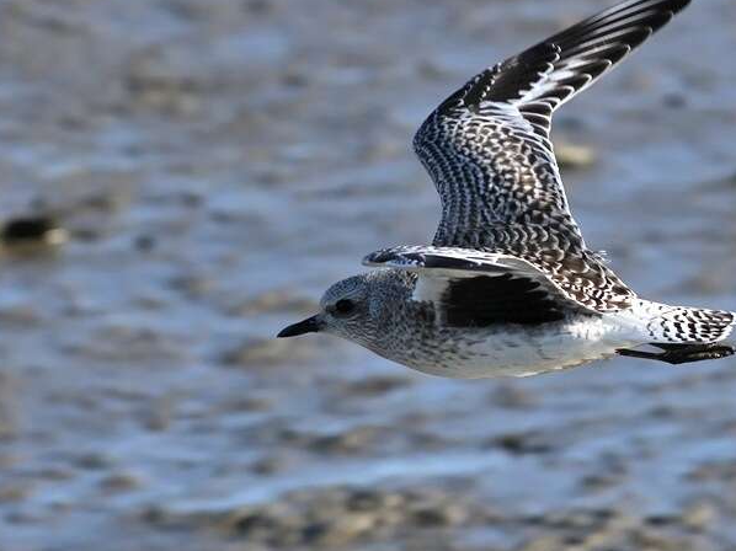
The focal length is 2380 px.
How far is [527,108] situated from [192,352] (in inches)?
143

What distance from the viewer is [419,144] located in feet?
36.8

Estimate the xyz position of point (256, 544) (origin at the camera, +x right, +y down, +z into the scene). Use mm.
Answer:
(-584, 1410, 12484)

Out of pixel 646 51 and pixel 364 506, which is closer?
pixel 364 506

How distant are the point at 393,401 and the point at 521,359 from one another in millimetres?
4340

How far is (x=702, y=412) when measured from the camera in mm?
13579

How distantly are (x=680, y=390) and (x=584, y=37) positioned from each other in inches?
113

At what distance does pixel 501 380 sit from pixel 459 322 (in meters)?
4.41

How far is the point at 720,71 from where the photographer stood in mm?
17267

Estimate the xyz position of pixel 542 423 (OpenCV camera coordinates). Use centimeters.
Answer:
(99, 84, 1348)

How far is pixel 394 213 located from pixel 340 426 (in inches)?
89.5

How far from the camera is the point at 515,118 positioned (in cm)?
1134

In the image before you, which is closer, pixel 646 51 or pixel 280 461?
pixel 280 461

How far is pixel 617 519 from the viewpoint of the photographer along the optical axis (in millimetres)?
12532

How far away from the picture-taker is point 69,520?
507 inches

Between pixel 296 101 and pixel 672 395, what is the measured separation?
4.27 metres

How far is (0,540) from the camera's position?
12733mm

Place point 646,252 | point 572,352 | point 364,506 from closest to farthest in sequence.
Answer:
point 572,352
point 364,506
point 646,252

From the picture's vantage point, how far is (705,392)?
1377cm

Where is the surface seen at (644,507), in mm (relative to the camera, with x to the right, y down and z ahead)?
(1467, 1232, 12641)

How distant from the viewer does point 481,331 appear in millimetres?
9571

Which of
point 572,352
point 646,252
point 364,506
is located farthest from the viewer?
point 646,252
